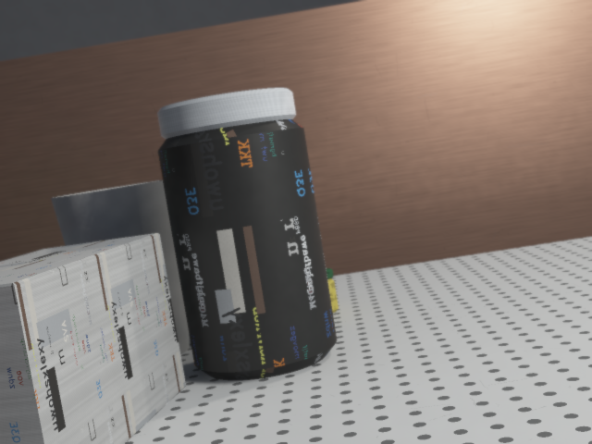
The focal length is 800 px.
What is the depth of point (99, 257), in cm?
31.4
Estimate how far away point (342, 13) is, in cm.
91.1
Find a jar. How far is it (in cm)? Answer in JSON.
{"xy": [246, 234], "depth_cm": 36.5}
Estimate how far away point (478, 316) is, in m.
0.430
